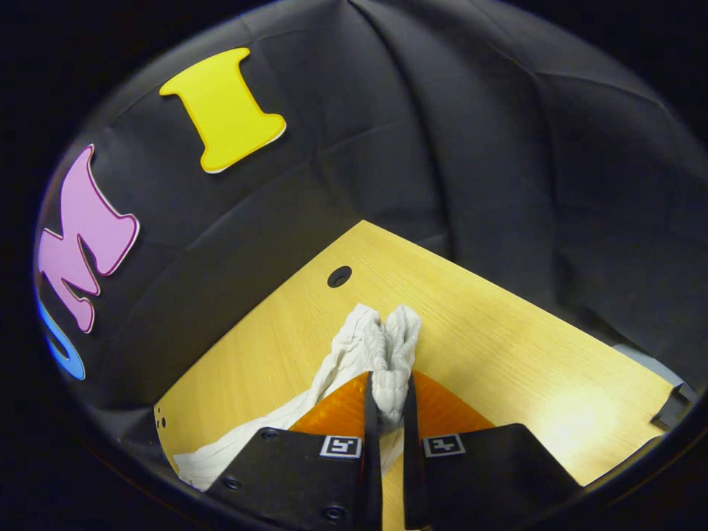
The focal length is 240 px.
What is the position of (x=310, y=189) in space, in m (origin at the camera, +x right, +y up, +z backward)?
(-0.088, 0.169, -0.438)

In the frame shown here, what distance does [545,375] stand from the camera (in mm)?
147

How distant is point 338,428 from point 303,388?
0.254 m

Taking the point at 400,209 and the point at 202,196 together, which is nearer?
the point at 202,196

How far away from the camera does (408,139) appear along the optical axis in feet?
1.519

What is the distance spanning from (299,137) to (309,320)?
368 mm

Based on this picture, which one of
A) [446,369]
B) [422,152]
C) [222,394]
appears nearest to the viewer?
[446,369]

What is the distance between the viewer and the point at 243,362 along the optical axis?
0.373m

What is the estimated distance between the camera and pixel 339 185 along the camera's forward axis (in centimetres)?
46.1

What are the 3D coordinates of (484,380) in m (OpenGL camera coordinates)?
(0.126, -0.130, -0.182)

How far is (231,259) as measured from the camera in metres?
0.429

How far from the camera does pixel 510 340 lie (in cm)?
19.9

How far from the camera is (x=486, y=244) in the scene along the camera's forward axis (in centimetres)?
51.6

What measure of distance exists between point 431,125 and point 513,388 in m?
0.574

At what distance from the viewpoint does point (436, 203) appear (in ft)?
1.845

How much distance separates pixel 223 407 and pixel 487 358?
1.416ft

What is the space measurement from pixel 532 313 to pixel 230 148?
0.509 meters

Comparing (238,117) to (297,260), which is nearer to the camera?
(238,117)

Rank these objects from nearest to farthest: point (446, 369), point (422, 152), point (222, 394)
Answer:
1. point (446, 369)
2. point (222, 394)
3. point (422, 152)

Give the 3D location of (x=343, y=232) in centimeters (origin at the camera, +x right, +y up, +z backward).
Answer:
(-2.5, 8.4, -53.2)

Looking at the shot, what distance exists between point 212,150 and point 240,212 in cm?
14.3

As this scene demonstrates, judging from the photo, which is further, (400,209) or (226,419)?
(400,209)

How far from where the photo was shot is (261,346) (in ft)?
1.261
